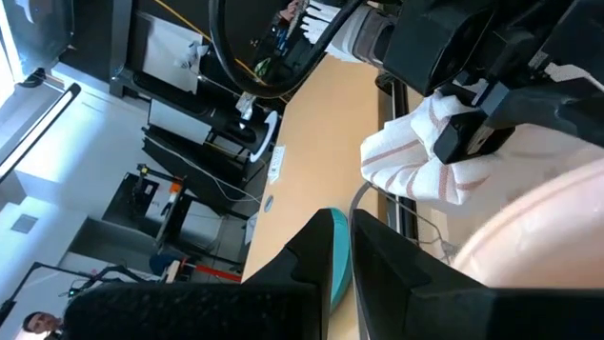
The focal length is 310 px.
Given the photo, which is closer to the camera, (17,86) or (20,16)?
(20,16)

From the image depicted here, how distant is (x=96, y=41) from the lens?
144.15 inches

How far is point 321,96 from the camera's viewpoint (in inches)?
47.50

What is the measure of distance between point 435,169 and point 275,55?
2524mm

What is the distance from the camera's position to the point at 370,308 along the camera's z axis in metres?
0.078

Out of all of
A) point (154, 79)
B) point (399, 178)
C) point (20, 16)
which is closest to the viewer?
point (399, 178)

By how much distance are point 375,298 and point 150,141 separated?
12.952ft

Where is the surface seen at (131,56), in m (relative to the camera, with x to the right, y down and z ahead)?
(-2.047, -1.364, 3.711)

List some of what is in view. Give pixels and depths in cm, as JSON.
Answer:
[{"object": "striped white towel", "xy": [416, 160], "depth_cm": 31.2}]

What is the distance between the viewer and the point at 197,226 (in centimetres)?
387.0

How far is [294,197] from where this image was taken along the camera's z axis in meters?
1.013

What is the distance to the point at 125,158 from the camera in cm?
405.3

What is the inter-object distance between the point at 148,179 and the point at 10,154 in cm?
224.4

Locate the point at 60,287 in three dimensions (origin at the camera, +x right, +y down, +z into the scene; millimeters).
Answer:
(-3045, 1478, 3857)

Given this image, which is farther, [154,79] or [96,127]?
[96,127]

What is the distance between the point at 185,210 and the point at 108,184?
1.793 meters

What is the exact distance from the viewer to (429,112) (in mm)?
269

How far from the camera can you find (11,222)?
3963 mm
